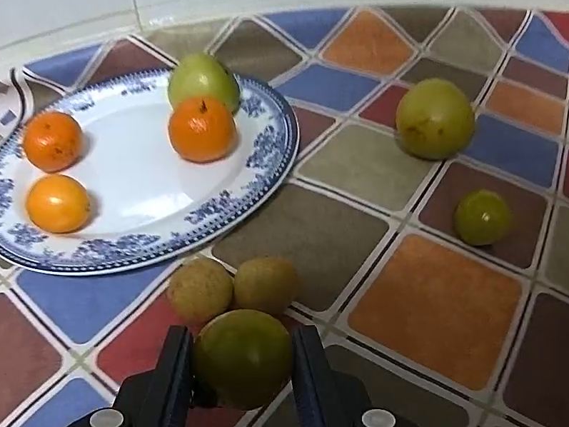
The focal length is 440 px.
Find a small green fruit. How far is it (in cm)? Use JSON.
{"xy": [482, 220], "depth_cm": 19.1}
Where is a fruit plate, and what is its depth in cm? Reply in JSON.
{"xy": [157, 207], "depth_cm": 24.4}
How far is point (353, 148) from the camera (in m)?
0.27
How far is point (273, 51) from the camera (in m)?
0.36
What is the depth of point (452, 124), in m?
0.23
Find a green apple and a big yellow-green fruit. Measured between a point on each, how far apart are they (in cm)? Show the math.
Green apple: at (200, 75), depth: about 27.4 cm
Big yellow-green fruit: at (244, 352), depth: about 10.5 cm
Difference across the image: about 13.2 cm
Depth difference = 27.4 - 10.5 = 16.9 cm
Distance = sqrt(difference across the image^2 + depth difference^2) = sqrt(13.2^2 + 16.9^2) = 21.4 cm
